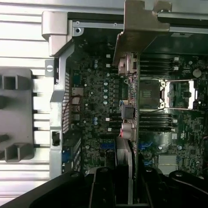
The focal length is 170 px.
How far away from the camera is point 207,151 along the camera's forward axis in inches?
14.95

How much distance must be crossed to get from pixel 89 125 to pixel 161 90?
177mm

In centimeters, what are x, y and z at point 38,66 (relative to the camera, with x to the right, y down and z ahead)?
(-14.9, -8.6, 39.9)

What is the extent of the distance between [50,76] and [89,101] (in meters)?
0.143

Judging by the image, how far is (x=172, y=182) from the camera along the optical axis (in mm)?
96

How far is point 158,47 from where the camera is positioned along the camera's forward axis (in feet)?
1.072

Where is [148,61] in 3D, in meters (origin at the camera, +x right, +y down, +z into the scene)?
(0.098, -0.093, 0.371)

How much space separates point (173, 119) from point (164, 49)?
0.499 ft

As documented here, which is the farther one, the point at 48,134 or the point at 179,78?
the point at 48,134

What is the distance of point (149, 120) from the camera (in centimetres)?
37.4

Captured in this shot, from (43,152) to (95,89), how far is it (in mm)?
192

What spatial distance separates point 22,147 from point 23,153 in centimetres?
1.3

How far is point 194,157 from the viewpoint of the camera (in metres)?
0.377

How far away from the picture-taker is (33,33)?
0.397 meters

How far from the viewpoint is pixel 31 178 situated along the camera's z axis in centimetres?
40.8

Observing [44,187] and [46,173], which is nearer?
[44,187]

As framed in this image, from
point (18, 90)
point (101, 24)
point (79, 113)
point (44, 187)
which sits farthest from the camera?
point (18, 90)

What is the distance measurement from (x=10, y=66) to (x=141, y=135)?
336 millimetres

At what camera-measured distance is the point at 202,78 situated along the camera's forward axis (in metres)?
0.371

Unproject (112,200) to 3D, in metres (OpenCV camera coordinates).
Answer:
(0.004, 0.042, 0.074)

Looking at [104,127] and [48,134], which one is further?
[48,134]

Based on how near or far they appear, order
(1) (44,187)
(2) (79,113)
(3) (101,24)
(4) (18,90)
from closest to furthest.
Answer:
(1) (44,187) < (3) (101,24) < (2) (79,113) < (4) (18,90)

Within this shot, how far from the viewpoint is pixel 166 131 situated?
0.371 metres
